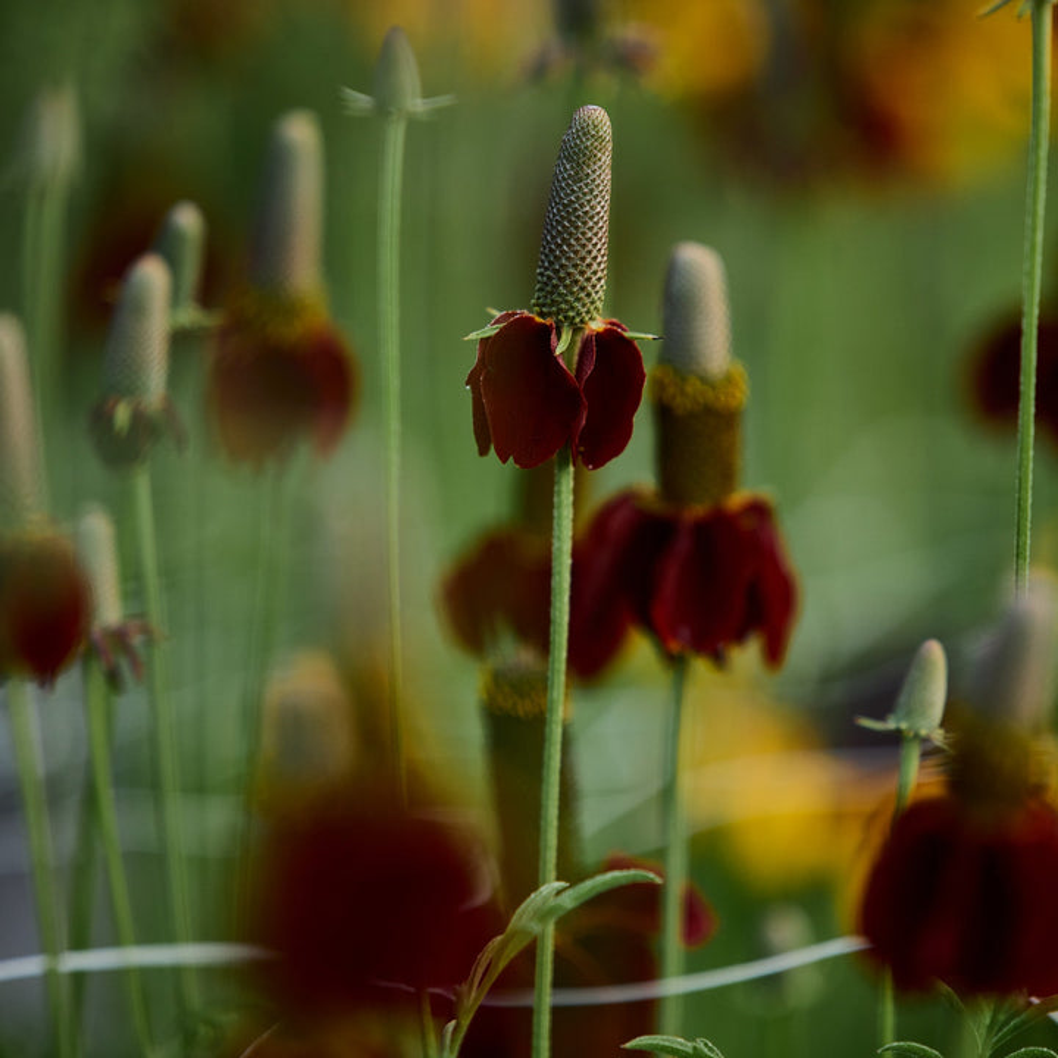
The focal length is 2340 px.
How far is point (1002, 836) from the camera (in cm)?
27.0
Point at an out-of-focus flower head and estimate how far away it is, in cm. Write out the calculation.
Location: (694, 507)
Edges: (673, 651), (709, 252)
Span in the image = √((709 − 673)² + (651 − 252)²) = 401 px
Actual span ≈ 5.9 cm
Depth = focal length × actual span ÷ span in the image = 2340 × 5.9 ÷ 401 = 34.4 cm
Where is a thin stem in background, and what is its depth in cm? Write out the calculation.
Location: (390, 413)
Edges: (396, 113), (401, 795)
Span in the image = √((401 − 396)² + (795 − 113)²) = 682 px
Actual span ≈ 9.4 cm
Depth = focal length × actual span ÷ span in the image = 2340 × 9.4 ÷ 682 = 32.3 cm
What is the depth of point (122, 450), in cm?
34.6
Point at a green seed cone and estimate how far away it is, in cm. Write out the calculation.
Location: (576, 224)
Edges: (565, 324), (591, 106)
Span in the image = √((591 − 565)² + (324 − 106)²) = 220 px
Actual span ≈ 2.5 cm
Depth = focal length × actual span ÷ span in the image = 2340 × 2.5 ÷ 220 = 26.6 cm
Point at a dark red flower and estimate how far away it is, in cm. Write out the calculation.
Location: (368, 905)
Edges: (256, 920), (488, 888)
Span in the image = √((488 − 256)² + (920 − 888)²) = 234 px
Actual span ≈ 2.8 cm
Depth = focal length × actual span ÷ span in the image = 2340 × 2.8 ÷ 234 = 28.0 cm
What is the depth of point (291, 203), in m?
0.368
